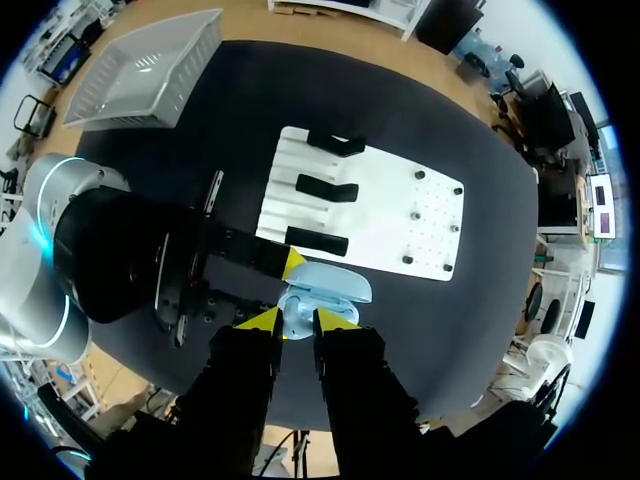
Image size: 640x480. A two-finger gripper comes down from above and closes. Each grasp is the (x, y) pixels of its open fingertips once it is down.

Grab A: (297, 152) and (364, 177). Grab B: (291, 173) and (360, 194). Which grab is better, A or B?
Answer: B

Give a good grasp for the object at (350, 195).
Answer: [[320, 208], [327, 175]]

